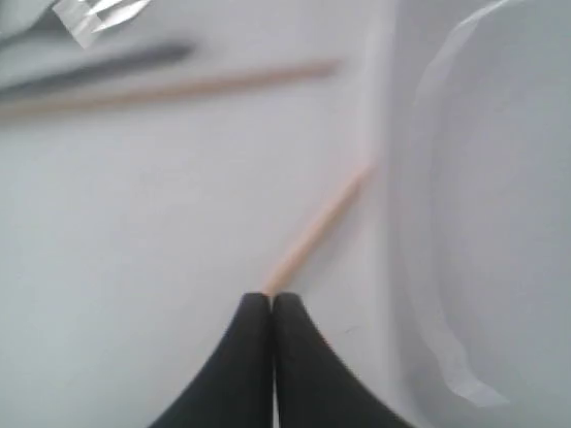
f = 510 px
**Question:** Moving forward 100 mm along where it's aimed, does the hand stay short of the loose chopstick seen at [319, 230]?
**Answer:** Yep

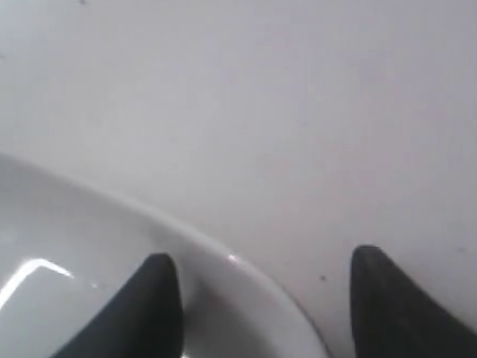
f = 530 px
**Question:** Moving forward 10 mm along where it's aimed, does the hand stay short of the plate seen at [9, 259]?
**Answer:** Yep

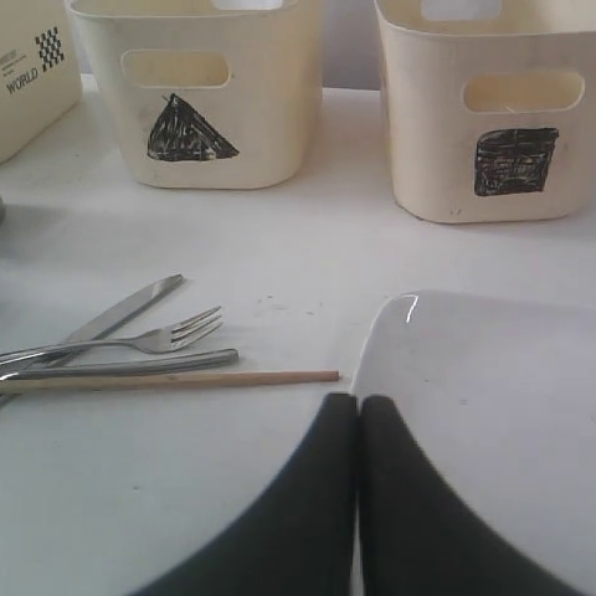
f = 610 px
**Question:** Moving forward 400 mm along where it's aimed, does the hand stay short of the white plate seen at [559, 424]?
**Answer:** Nope

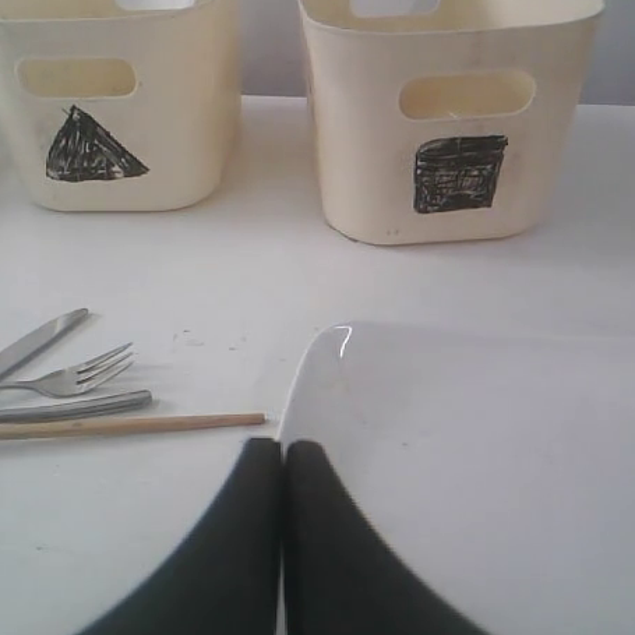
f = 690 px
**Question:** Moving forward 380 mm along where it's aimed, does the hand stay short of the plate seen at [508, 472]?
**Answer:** Nope

